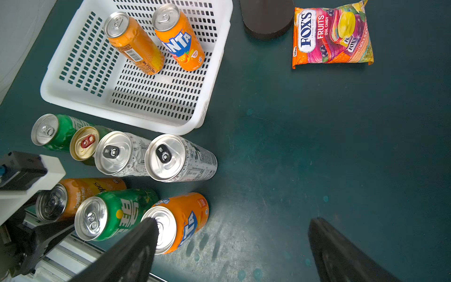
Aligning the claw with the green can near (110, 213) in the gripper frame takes 174 mm left and 104 mm down.
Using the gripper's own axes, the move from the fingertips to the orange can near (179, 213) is 70 mm left, 95 mm down and 87 mm forward.
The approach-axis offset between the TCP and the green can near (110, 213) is 95 mm.
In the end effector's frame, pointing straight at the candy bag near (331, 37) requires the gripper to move up.
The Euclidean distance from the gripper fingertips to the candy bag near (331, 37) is 392 mm.
